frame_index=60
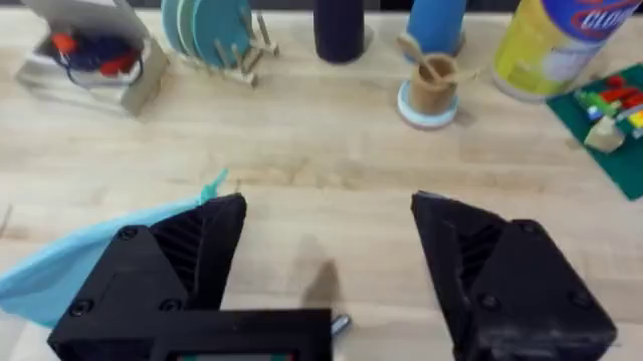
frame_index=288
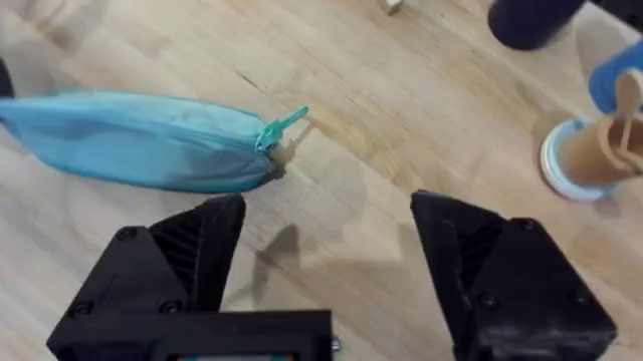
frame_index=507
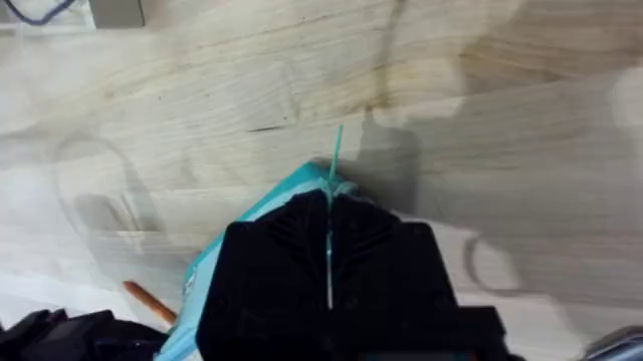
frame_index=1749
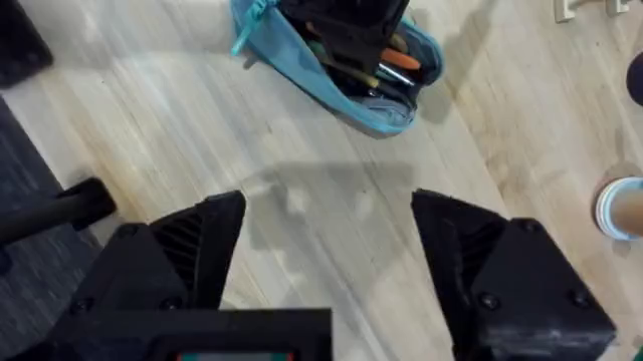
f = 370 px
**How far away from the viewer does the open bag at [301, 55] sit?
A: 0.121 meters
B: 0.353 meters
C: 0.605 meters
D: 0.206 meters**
B

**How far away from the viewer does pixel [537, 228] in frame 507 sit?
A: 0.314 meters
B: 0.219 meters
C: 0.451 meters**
B

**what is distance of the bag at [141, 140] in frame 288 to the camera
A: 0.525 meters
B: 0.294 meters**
B

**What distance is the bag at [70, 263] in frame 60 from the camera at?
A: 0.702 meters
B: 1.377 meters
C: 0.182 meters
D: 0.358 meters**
D

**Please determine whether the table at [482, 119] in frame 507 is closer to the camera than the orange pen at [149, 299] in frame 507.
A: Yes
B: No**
A

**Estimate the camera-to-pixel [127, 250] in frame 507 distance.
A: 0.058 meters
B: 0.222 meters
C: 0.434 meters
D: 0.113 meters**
C

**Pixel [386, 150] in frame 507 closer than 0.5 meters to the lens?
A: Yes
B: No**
A

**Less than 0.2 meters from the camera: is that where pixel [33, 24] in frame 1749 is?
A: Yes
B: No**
B

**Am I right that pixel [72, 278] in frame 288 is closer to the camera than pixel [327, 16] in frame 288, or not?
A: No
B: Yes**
B

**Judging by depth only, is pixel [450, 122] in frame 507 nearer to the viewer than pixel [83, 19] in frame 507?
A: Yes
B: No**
A

